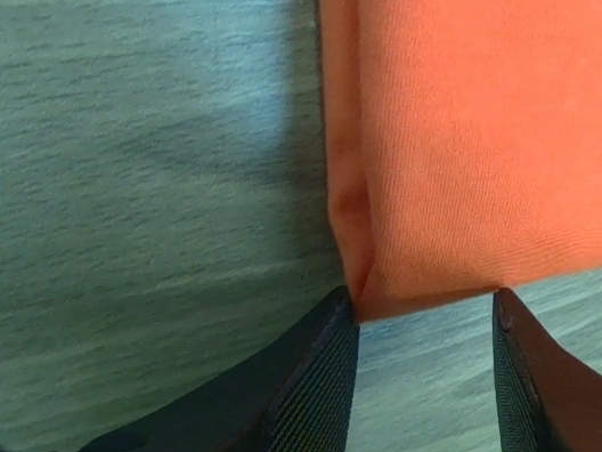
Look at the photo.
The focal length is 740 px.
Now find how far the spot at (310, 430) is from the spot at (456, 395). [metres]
approximately 0.087 metres
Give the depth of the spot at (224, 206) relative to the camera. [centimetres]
approximately 13.9 centimetres
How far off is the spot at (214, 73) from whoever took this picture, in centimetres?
approximately 13.1 centimetres
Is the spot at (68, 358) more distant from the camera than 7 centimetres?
yes
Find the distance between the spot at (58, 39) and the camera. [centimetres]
approximately 12.1 centimetres
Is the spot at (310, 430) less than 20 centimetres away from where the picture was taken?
yes
